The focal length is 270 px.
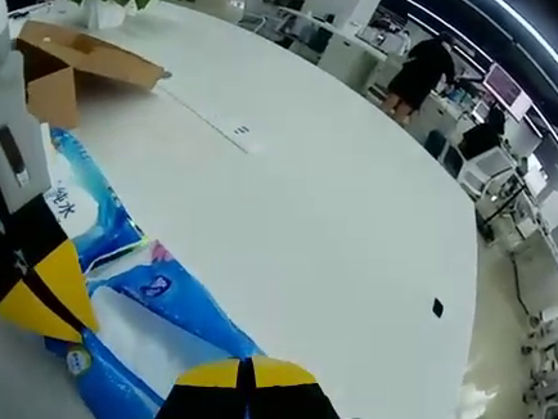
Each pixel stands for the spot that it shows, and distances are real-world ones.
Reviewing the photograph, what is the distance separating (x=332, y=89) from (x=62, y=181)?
0.718 meters

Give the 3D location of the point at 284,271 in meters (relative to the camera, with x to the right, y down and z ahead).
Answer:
(0.006, 0.061, 0.260)

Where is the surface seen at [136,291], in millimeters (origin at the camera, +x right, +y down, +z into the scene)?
(-76, 43, 127)

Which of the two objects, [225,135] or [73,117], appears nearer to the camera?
[73,117]

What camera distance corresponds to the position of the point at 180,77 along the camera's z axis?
0.444 metres

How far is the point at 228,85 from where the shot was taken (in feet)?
1.580

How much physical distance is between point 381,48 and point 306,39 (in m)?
1.450

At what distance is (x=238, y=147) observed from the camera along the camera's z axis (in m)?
0.361

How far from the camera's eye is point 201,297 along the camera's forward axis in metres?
0.132

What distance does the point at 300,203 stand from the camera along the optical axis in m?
0.333

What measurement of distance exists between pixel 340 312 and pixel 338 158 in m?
0.275

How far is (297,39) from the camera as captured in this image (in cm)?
382.7

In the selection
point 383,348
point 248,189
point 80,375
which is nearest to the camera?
point 80,375

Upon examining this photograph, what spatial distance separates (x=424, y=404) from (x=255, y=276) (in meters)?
0.252

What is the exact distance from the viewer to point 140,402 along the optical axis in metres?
0.091

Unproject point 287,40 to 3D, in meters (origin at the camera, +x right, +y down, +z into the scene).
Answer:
(0.175, -2.199, 3.028)

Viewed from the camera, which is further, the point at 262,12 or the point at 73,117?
the point at 262,12

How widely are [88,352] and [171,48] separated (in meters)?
0.670

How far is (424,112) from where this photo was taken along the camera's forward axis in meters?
2.289

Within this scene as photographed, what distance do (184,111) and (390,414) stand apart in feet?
1.538

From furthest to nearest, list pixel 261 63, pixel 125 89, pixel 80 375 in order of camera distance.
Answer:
pixel 261 63 → pixel 125 89 → pixel 80 375

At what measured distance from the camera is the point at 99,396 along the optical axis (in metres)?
0.085

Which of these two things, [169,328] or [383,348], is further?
[383,348]
